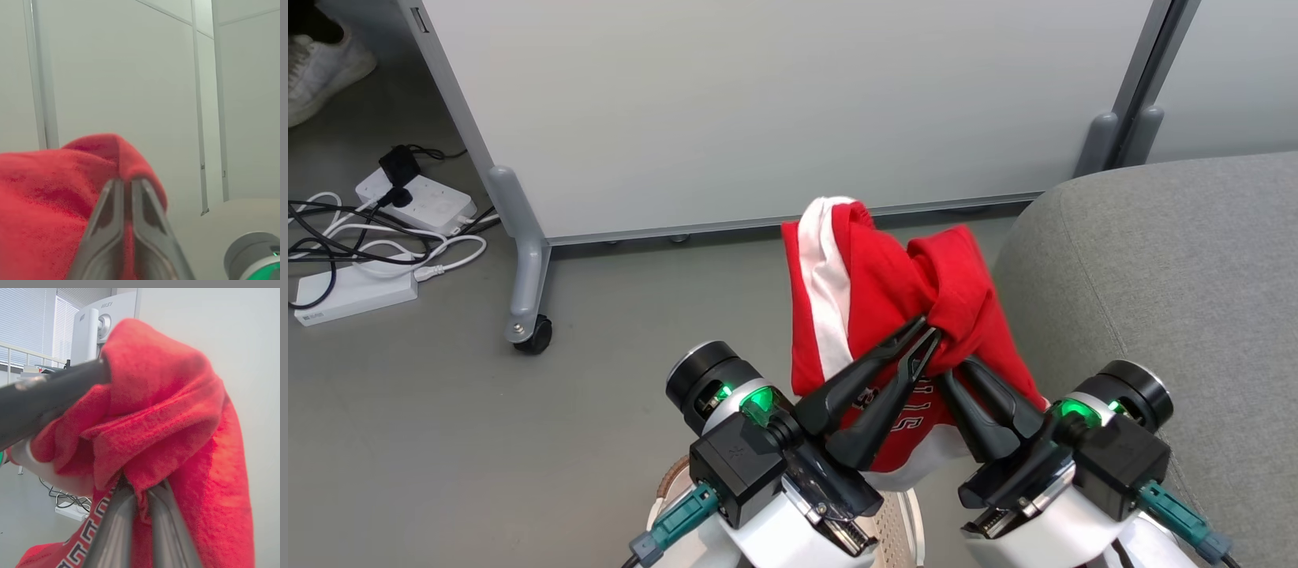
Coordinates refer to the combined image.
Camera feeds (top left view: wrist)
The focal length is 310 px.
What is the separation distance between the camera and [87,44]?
0.906 metres

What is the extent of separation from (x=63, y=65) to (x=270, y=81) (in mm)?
822

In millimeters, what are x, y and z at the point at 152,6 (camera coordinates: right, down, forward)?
(46, -503, 1168)

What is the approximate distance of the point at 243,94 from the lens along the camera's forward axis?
1296 mm

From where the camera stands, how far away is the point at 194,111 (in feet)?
4.829

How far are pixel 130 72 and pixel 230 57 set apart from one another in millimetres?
485

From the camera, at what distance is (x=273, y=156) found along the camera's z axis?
1256mm

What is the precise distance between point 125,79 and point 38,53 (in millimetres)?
348

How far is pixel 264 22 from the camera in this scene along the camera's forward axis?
1.216 m

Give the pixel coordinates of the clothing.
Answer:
(14, 209)

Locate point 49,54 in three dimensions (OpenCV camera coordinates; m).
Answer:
(-0.235, -0.222, 0.797)

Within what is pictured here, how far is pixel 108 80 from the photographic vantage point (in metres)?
0.984

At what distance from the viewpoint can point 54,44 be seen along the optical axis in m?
0.810

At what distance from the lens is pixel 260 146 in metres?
1.280
